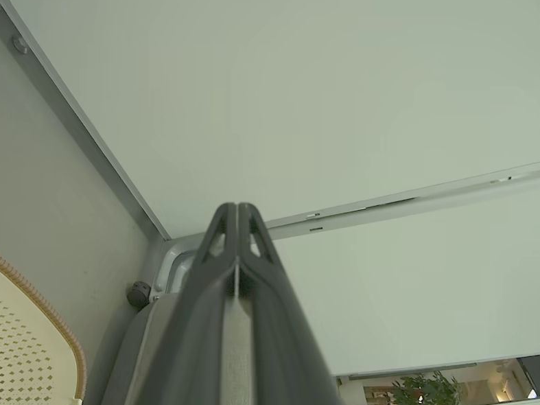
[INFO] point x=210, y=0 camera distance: 0.55 metres
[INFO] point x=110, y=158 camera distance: 0.74 metres
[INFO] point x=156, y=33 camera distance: 0.57 metres
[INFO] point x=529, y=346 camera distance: 1.38 metres
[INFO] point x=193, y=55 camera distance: 0.61 metres
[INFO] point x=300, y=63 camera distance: 0.63 metres
